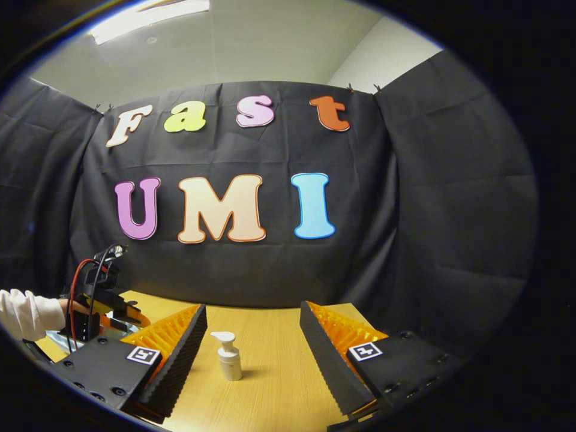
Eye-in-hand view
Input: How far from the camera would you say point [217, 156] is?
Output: roughly 80.1 cm
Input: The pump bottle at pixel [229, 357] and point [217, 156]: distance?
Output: roughly 84.8 cm
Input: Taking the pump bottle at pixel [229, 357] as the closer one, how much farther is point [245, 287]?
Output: roughly 45.1 cm
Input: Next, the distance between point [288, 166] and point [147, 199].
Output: roughly 65.7 cm
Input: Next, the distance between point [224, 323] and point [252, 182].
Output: roughly 65.2 cm
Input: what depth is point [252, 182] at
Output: roughly 78.9 cm
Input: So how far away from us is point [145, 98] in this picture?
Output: roughly 87.3 cm
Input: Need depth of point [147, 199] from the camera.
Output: roughly 68.8 cm
